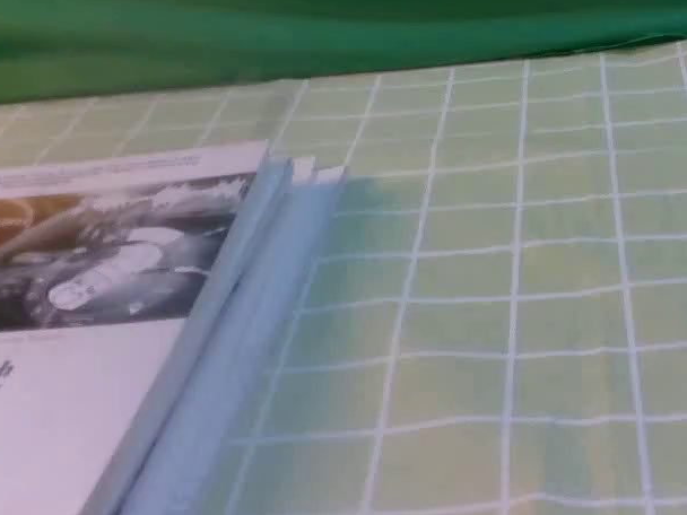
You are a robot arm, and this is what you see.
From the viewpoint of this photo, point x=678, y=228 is 42.3 centimeters away.
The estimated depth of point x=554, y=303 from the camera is 40.0 centimeters.
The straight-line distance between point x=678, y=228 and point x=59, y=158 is 35.8 centimeters.
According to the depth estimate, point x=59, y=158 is 61.4 centimeters from the camera.
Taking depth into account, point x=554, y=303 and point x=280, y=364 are 11.0 centimeters apart.
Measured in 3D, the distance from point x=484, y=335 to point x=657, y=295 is 7.0 centimeters.
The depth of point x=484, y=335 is 39.5 centimeters.
